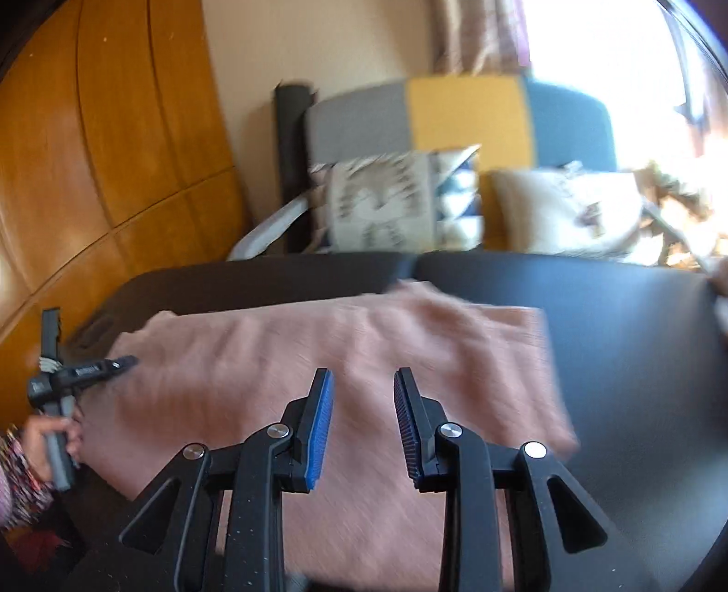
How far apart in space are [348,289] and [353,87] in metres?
1.007

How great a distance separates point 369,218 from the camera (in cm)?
78.7

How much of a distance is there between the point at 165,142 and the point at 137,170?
17.6 centimetres

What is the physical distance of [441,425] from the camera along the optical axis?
0.078 m

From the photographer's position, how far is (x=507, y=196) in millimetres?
682

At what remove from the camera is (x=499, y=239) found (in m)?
0.746

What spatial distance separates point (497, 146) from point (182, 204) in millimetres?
1139

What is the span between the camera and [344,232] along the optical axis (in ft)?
2.712

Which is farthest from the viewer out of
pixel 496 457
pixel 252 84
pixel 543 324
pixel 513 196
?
pixel 252 84

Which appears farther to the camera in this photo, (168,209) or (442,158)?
(168,209)

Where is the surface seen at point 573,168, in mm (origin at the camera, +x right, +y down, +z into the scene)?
(597, -368, 595)

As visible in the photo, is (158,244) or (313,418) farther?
(158,244)

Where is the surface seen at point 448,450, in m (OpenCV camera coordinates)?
(0.024, 0.043, 0.069)

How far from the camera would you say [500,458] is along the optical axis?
65 mm

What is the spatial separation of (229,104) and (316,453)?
4.954ft

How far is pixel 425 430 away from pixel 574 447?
0.154 meters

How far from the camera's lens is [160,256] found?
86.8cm

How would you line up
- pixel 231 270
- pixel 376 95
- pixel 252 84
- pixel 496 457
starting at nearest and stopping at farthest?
1. pixel 496 457
2. pixel 231 270
3. pixel 376 95
4. pixel 252 84

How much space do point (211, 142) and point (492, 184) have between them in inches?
45.18

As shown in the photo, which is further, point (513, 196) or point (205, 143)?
point (205, 143)

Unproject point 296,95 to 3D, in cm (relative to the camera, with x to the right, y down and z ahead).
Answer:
(-25.2, -76.8, 88.2)

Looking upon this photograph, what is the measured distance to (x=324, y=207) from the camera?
0.834 meters

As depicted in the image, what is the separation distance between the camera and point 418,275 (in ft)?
1.140
